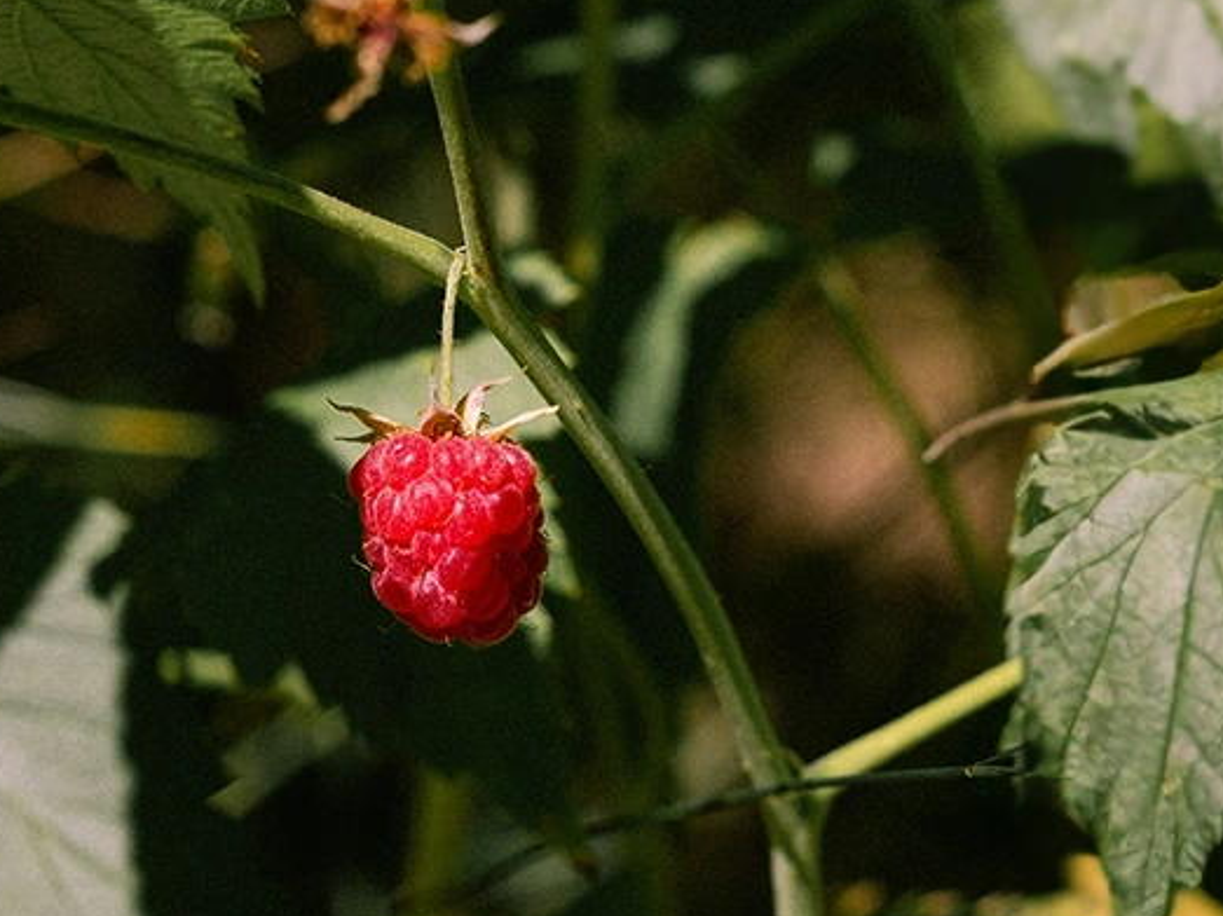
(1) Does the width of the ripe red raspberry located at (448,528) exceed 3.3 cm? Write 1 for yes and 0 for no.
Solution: 0
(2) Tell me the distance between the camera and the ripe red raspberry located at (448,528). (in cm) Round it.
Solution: About 25 cm.
